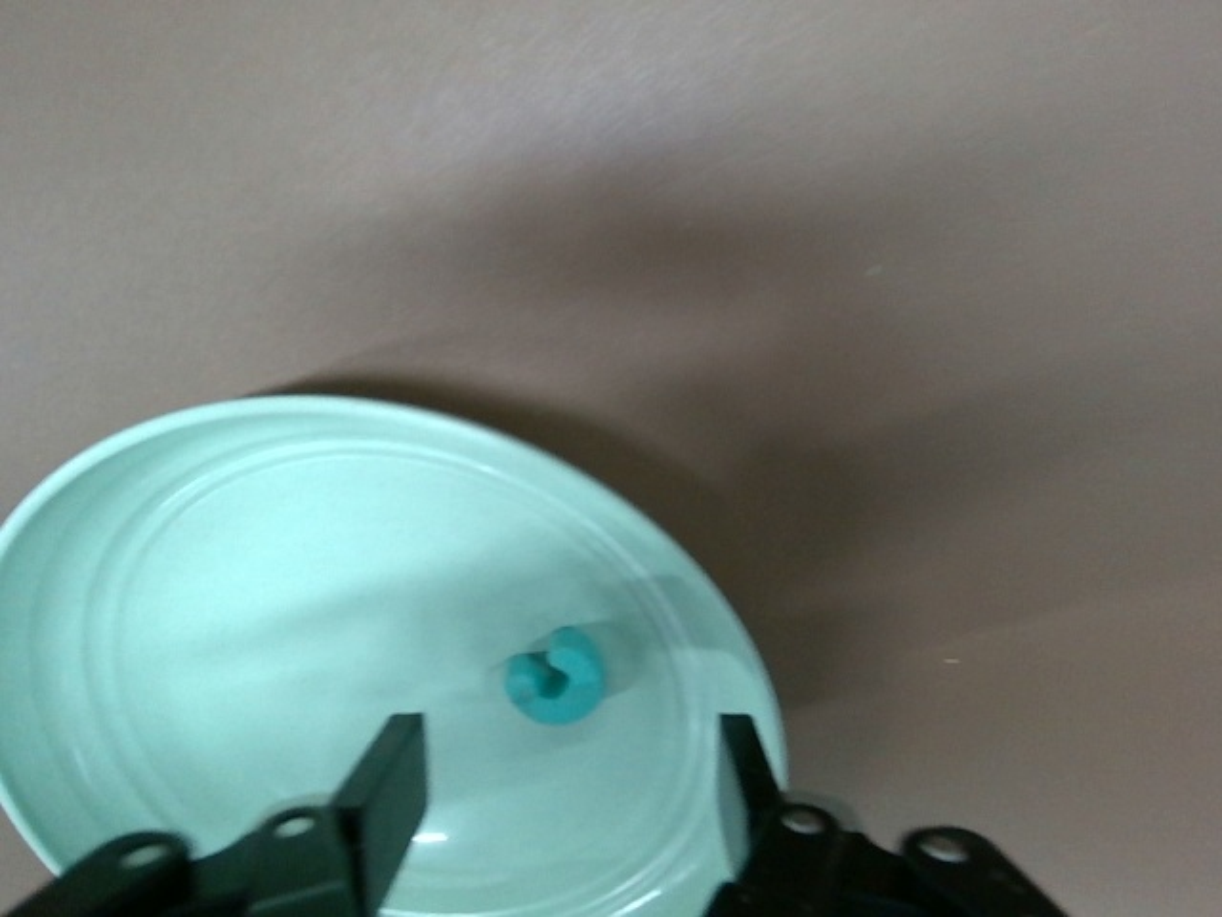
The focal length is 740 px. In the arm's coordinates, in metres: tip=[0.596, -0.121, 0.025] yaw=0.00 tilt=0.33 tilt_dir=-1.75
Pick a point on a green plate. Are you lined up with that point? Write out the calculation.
Green plate: at (230, 574)
Where the gripper would land: (578, 697)
Gap right in the picture ≈ -0.084 m
Gap up in the picture ≈ 0.030 m
Picture right, in the arm's axes = (cos(yaw), sin(yaw)) = (cos(0.00), sin(0.00)) = (1.000, 0.000)
Picture up, in the arm's axes = (-sin(yaw), cos(yaw)) = (0.000, 1.000)
Move = gap right * picture right + gap up * picture up = -0.084 * (1.000, 0.000) + 0.030 * (0.000, 1.000) = (-0.084, 0.030) m
Goal = tip + move = (0.596, -0.121) + (-0.084, 0.030) = (0.512, -0.091) m
Distance to move = sqrt((-0.084)^2 + 0.030^2) = 0.089 m
Lined up (within 0.02 m)? 0.089 >= 0.02, so no
